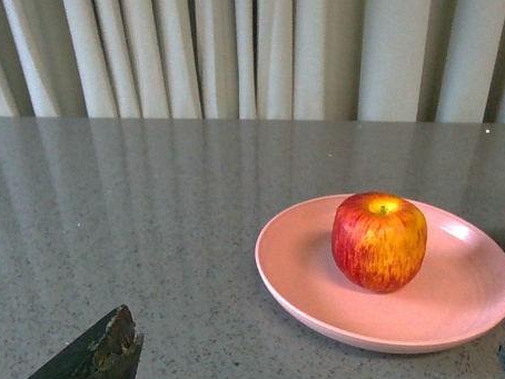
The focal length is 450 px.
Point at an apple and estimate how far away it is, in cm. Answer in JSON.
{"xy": [379, 229], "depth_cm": 30.5}
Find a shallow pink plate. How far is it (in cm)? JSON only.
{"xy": [462, 295], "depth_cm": 33.3}
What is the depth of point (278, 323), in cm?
31.2
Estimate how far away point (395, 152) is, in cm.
62.0
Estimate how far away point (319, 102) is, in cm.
71.4
